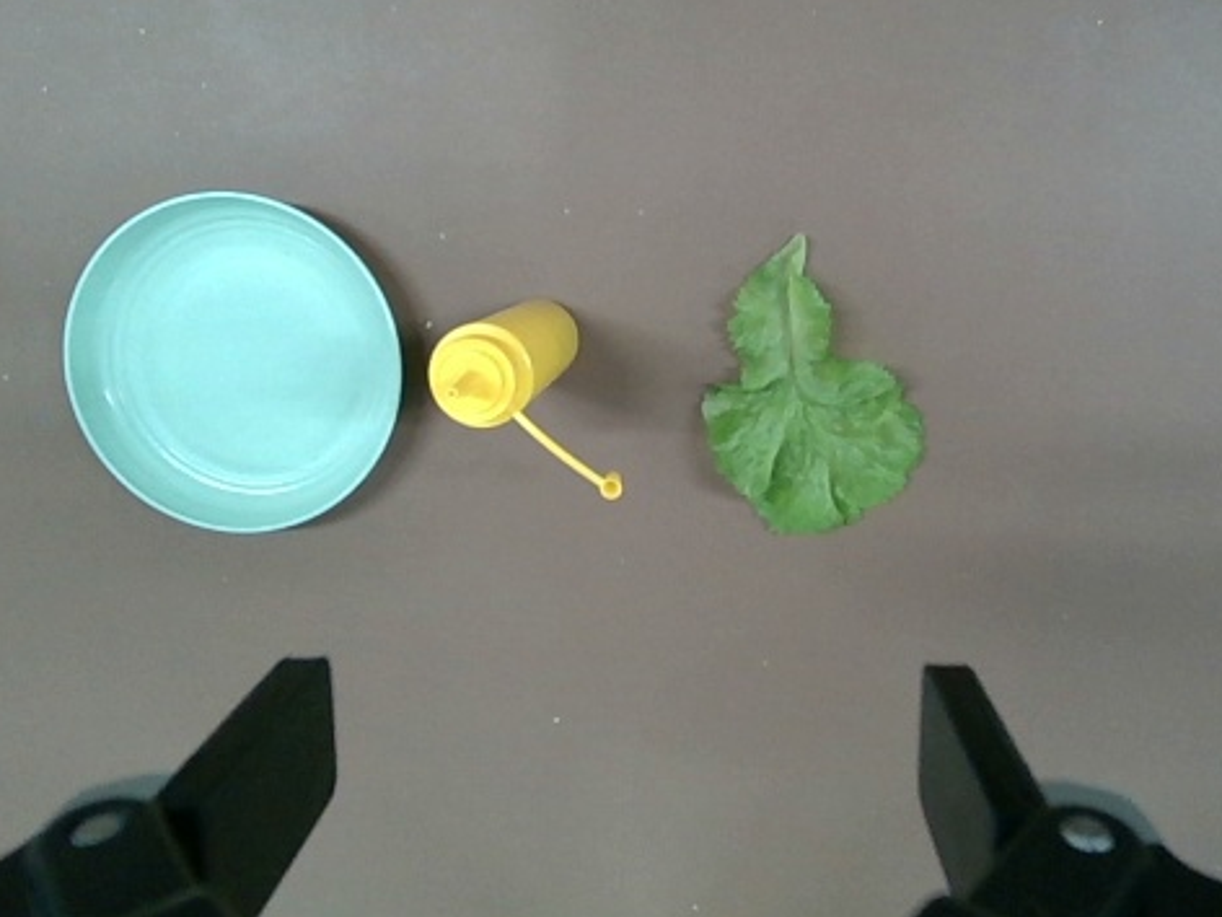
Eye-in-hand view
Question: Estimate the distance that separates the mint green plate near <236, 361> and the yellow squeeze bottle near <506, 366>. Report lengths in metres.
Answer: Roughly 0.244 m in a straight line.

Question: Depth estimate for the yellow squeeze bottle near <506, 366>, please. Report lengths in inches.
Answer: Estimated at 17.2 in.

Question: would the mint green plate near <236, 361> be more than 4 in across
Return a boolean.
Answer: true

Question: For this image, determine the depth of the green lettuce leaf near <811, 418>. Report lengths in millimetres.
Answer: About 576 mm from the camera.

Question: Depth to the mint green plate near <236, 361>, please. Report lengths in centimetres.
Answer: I'd say 59.1 cm.

